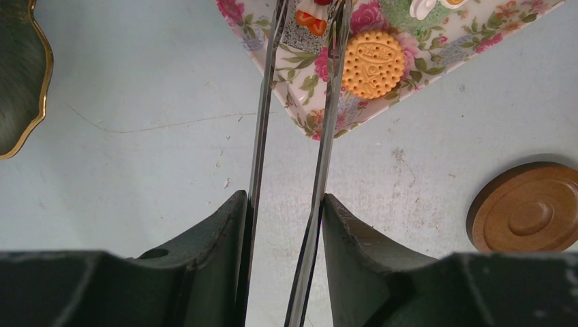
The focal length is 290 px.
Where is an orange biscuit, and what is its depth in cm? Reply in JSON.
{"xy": [372, 63], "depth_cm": 21.1}
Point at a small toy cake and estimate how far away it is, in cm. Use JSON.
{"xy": [310, 20], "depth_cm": 16.9}
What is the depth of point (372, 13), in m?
0.207
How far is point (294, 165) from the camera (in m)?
0.257
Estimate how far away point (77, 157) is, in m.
0.252
